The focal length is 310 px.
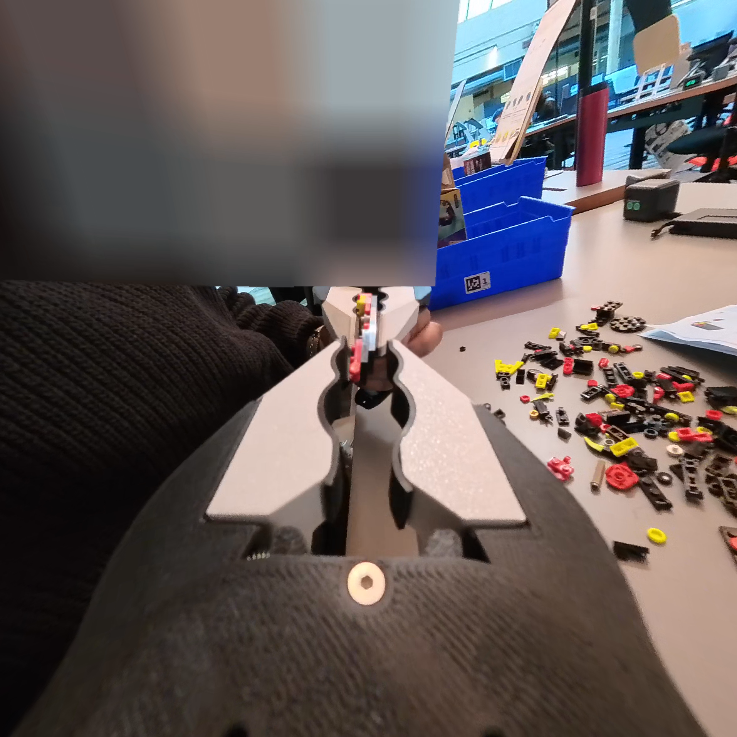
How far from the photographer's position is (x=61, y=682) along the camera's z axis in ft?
0.141

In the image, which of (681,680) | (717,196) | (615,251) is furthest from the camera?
(717,196)

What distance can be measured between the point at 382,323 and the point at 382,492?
167mm

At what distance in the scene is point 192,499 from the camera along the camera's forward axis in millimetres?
66

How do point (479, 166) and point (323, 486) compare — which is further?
point (479, 166)

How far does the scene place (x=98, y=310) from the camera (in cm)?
15.9

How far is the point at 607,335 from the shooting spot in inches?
13.92

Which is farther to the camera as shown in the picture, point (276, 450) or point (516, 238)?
point (516, 238)

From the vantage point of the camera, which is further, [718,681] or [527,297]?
[527,297]

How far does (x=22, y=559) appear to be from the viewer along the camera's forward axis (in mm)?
117

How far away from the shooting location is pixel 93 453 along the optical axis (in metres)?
0.140

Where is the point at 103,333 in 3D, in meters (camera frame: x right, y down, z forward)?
(-0.134, -0.018, 0.157)

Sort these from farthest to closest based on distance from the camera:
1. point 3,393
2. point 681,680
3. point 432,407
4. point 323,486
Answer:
point 681,680 > point 3,393 > point 432,407 > point 323,486

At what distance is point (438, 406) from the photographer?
93 millimetres

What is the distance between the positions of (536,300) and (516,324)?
77 millimetres

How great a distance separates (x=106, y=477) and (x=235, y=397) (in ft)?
0.347

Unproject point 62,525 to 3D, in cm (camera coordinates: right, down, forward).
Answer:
(-12.8, 6.6, 13.1)

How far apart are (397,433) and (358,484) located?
6.9 centimetres

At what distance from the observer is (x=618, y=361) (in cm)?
31.4

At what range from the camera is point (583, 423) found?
262 mm

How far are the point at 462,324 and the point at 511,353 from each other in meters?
0.110

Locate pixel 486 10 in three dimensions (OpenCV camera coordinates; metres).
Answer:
(1.816, -5.492, 4.786)

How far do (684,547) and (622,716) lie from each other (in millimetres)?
215
